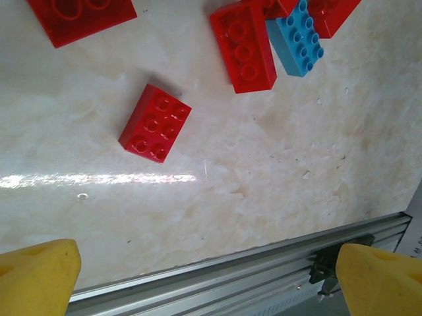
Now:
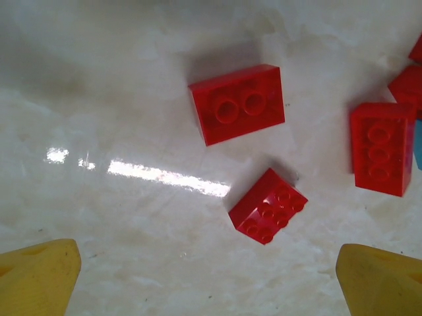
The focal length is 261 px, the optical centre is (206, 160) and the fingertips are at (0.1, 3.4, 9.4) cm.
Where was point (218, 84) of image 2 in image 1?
out of view
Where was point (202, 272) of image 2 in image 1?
[110, 215]
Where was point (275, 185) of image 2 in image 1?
[152, 95]
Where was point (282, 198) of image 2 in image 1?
[162, 107]
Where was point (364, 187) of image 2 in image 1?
[243, 91]
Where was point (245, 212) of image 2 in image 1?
[131, 131]
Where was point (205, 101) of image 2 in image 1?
out of view
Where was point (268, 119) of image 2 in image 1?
[119, 14]
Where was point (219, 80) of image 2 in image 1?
out of view
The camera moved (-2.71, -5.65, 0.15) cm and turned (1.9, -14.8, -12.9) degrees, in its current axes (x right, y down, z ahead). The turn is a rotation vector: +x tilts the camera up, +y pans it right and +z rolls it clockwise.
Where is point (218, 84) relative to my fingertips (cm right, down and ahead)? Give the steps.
Same point in image 1: out of view, so can't triangulate
Depth by eye ~ 13.1 cm
Right of the camera = (x - centre x) * depth / focal length = (218 - 206) * 13.1 / 261 = 0.6 cm
Down from the camera = (y - centre y) * depth / focal length = (84 - 160) * 13.1 / 261 = -3.8 cm
Offset = (right, down, depth) - fingertips = (0.6, -3.8, 13.1) - (0.1, 3.4, 9.4) = (0.5, -7.2, 3.7) cm
Between the fingers? no
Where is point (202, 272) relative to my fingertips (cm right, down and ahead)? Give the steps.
Same point in image 1: (110, 215)
Lens distortion: small
Without the rotation = (110, 215) rotated by (-1.9, 14.8, 12.9) degrees = (170, 206)
Parallax in y = 206 - 272 = -66 px
Pixels from centre = 206 - 160 = 46 px
Depth = (focal length * move down - pixels from centre * move ahead) / parallax = (261 * (-5.65) - 46 * 0.15) / (-66) = (-1474.65 - 6.9) / (-66) = -1481.55 / (-66) = 22.4 cm
Right of the camera ~ -0.4 cm
Down from the camera ~ 9.8 cm
Offset = (right, down, depth) - fingertips = (-0.4, 9.8, 22.4) - (0.1, 3.4, 9.4) = (-0.5, 6.4, 13.0) cm
Between the fingers? no
